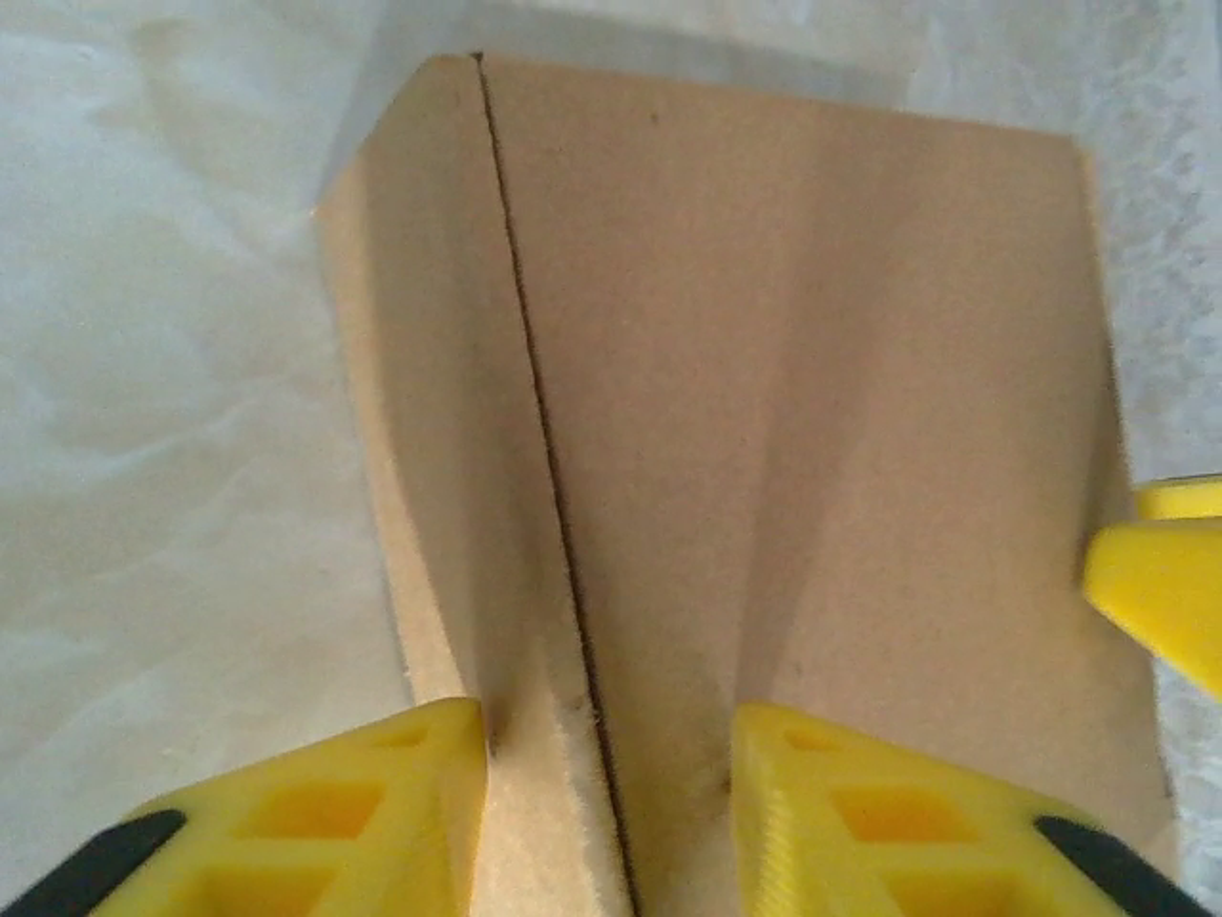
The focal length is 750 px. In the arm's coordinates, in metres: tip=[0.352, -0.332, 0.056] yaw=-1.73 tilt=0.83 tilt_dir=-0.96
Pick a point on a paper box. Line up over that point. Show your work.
Paper box: at (732, 392)
Spot straight below the gripper: (604, 739)
Offset right in the picture ≈ 0.014 m
Offset up in the picture ≈ 0.045 m
Picture right, in the arm's axes = (cos(yaw), sin(yaw)) = (cos(-1.73), sin(-1.73)) = (-0.159, -0.987)
Picture up, in the arm's axes = (-sin(yaw), cos(yaw)) = (0.987, -0.159)
Move = offset right × picture right + offset up × picture up = 0.014 × (-0.159, -0.987) + 0.045 × (0.987, -0.159) = (0.042, -0.021) m
Target = tip + move = (0.352, -0.332) + (0.042, -0.021) = (0.394, -0.353) m
Distance to move = √(0.042² + (-0.021)²) = 0.047 m
Lined up before the move (within 0.02 m)? 0.047 ≥ 0.02, so no
